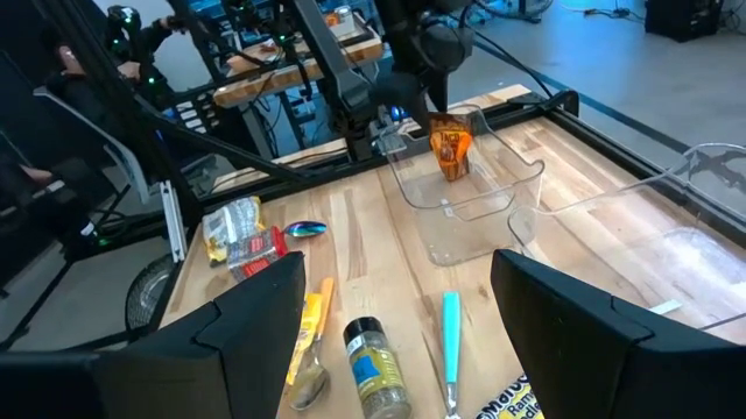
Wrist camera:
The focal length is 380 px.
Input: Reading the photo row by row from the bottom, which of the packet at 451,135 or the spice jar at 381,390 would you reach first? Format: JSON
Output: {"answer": "the spice jar"}
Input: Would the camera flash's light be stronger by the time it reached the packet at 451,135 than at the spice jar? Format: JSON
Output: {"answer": "no"}
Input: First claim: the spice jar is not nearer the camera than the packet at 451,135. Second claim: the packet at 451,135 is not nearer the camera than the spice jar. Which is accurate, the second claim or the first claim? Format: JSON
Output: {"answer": "the second claim"}
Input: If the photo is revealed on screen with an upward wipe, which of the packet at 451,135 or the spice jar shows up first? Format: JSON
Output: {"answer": "the spice jar"}
